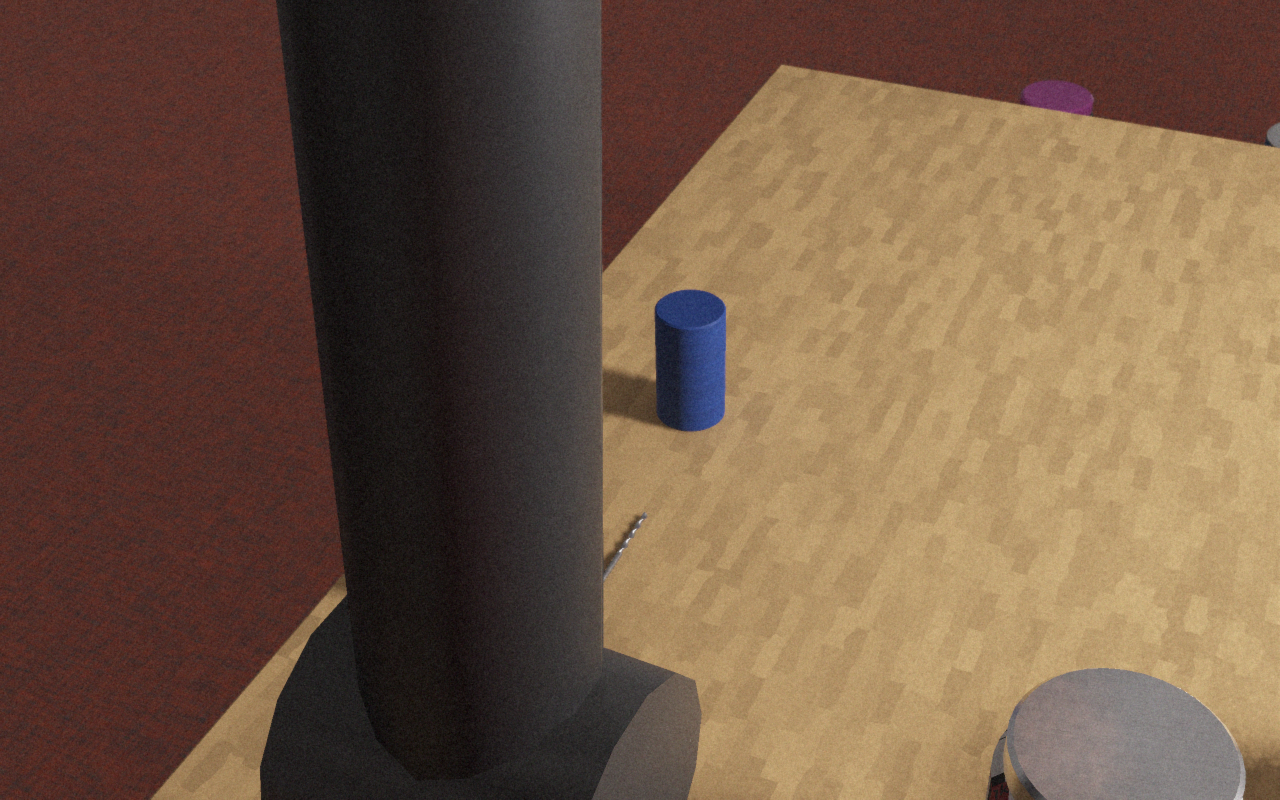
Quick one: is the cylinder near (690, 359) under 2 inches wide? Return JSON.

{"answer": true}

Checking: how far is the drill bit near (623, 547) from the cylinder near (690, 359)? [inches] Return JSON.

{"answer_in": 4}

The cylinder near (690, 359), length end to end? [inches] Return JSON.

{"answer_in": 3}

